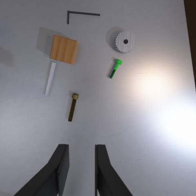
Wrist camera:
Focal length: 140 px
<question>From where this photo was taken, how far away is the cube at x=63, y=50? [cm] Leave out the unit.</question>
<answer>21.2</answer>
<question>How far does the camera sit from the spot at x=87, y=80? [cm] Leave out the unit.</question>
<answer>26.1</answer>
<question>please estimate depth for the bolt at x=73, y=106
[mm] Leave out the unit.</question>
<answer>261</answer>
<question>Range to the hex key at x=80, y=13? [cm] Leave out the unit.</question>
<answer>23.2</answer>
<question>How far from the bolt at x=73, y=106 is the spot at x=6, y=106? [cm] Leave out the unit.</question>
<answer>13.1</answer>
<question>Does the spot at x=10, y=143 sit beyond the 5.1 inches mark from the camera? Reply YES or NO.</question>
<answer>YES</answer>
